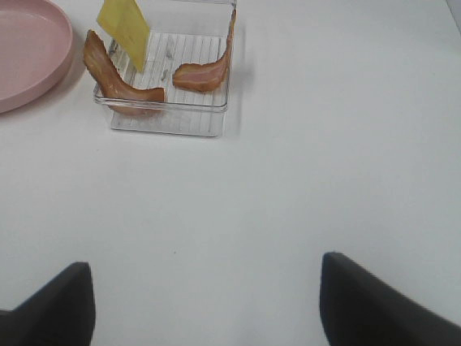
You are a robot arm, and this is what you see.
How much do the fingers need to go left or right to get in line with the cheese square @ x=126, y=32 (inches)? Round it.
left 3 inches

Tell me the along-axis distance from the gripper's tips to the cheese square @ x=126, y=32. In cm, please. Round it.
about 38 centimetres

